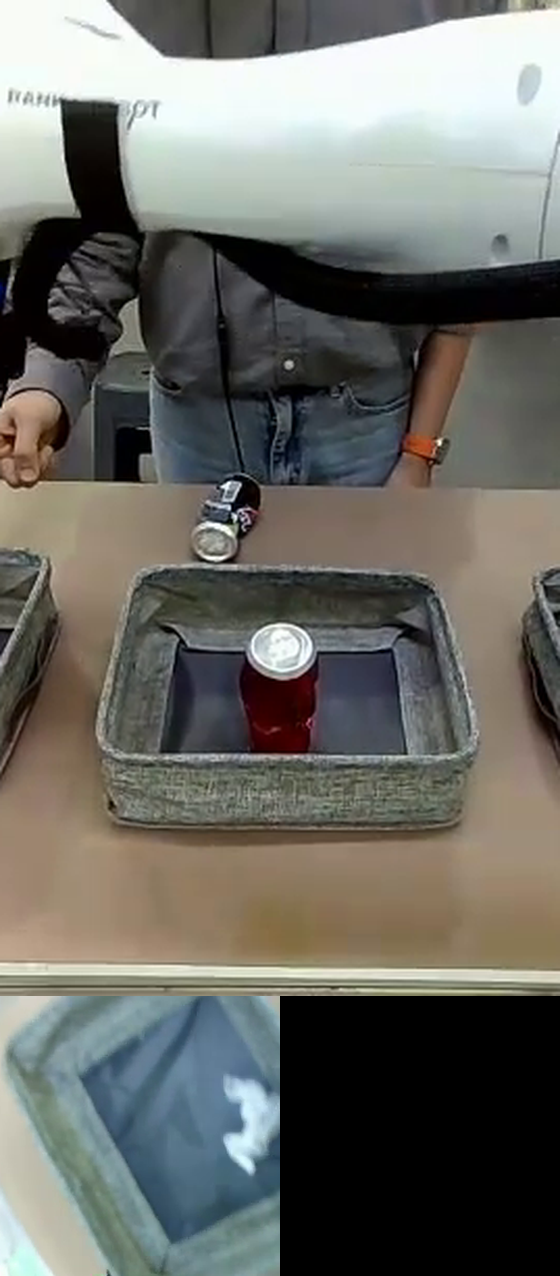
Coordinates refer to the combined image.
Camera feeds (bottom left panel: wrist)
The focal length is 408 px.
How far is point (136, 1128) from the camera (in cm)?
39.8
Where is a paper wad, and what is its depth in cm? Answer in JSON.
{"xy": [252, 1123], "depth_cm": 33.8}
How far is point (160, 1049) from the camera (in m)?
0.385
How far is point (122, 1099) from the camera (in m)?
0.399
